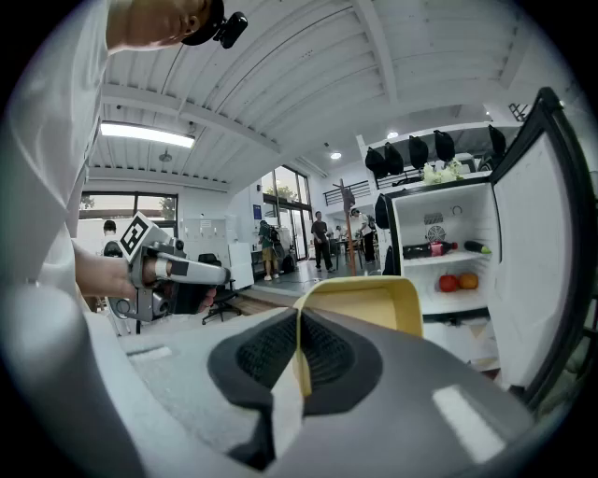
**Question:** distance camera the point at (364, 260)
**Answer:** 3.68m

**Question:** At what distance from the camera does the point at (336, 119) appear?
**Answer:** 1.67m

**Question:** The point at (306, 186) or the point at (187, 216), farther from camera?
**Answer:** the point at (306, 186)

**Question:** What is the direct line distance between the point at (223, 307) and the point at (336, 119)?
**Answer:** 3.57m

**Question:** Is it the point at (223, 307) or the point at (391, 175) that's farther from the camera?
**Answer:** the point at (223, 307)

**Question:** How far away does the point at (220, 174) sit from the point where this was shot?
**Answer:** 2.88m

**Question:** Measure how far the point at (220, 174) and the point at (364, 260) are from each other.
**Answer:** 4.30m

